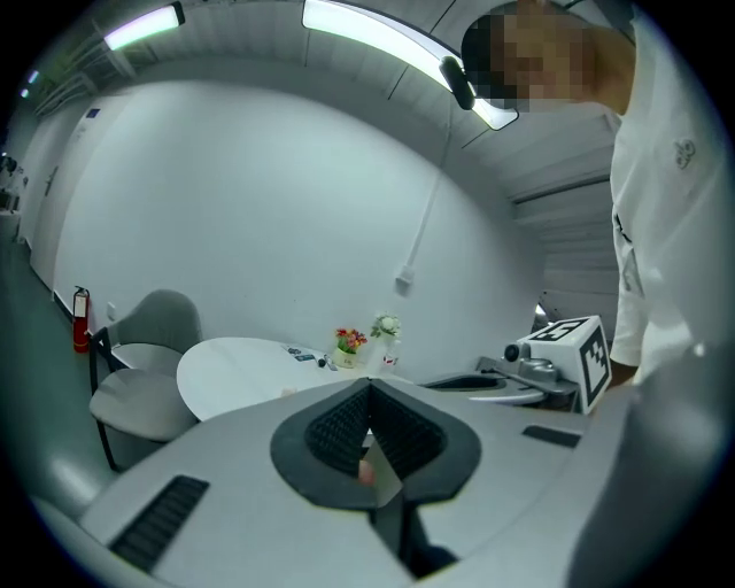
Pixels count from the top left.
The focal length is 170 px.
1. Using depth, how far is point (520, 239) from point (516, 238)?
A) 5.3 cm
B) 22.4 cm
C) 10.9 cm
C)
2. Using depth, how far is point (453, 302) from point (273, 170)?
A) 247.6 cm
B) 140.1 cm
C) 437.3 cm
B)
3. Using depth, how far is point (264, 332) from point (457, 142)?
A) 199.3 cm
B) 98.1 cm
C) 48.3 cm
A)
